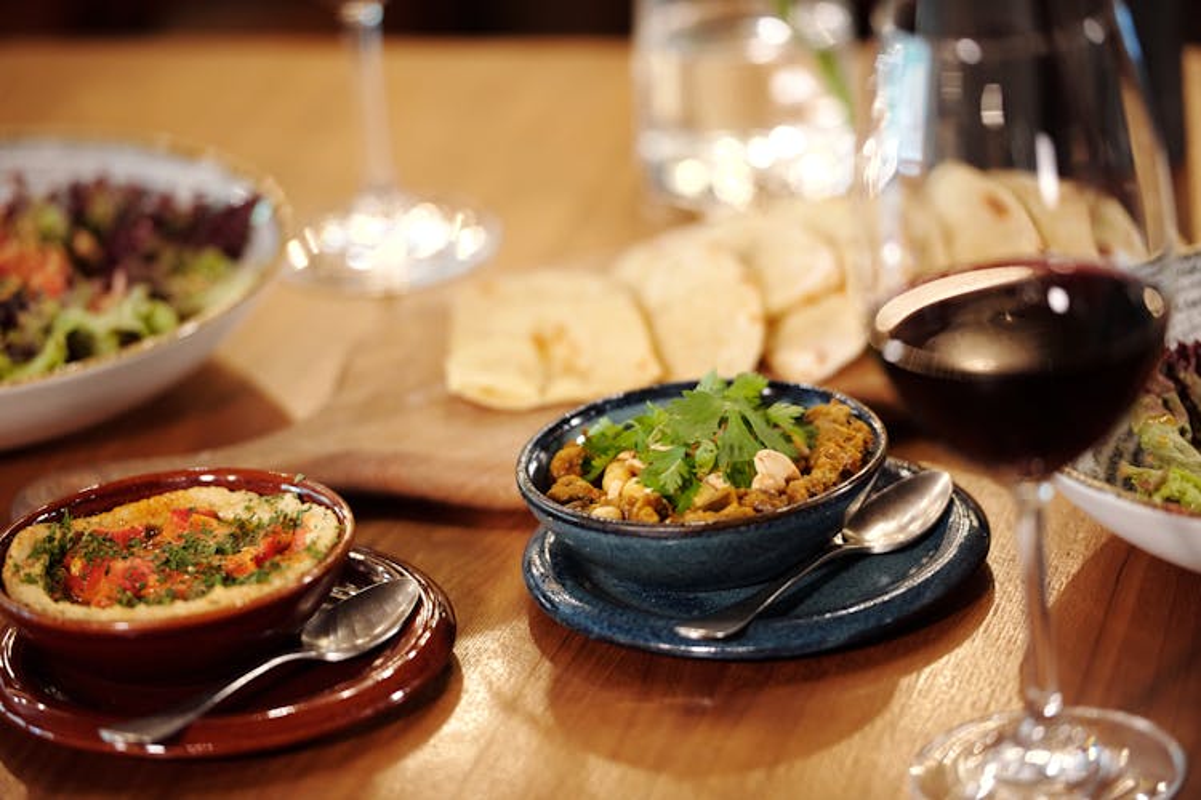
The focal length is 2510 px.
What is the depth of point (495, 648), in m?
0.859
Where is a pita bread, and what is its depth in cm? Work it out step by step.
Position in the image: (546, 340)
Edge pixels: (449, 344), (650, 338)
Size in pixels = √((650 - 449)² + (344 - 338)²) = 201 px
True size ≈ 8.6 cm
Distance from the camera = focal length × true size / size in pixels = 2510 × 8.6 / 201 = 107.4 cm
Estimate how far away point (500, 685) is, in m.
0.836
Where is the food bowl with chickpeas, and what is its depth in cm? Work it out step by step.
Position in the image: (700, 479)
Edge pixels: (524, 498), (883, 456)
Size in pixels = √((883 - 524)² + (498 - 456)²) = 361 px
True size ≈ 12.2 cm
Distance from the camera = focal length × true size / size in pixels = 2510 × 12.2 / 361 = 84.8 cm
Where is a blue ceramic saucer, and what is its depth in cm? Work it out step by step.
Position in the image: (795, 616)
Edge pixels: (548, 613), (974, 572)
Size in pixels = √((974 - 548)² + (613 - 572)²) = 428 px
True size ≈ 14.3 cm
Distance from the camera = focal length × true size / size in pixels = 2510 × 14.3 / 428 = 83.9 cm
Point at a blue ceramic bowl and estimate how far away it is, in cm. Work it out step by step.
Position in the image: (690, 541)
Edge pixels: (527, 503), (844, 509)
Size in pixels = √((844 - 527)² + (509 - 503)²) = 317 px
True size ≈ 10.4 cm
Distance from the camera = focal length × true size / size in pixels = 2510 × 10.4 / 317 = 82.3 cm
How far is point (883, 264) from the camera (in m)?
0.744
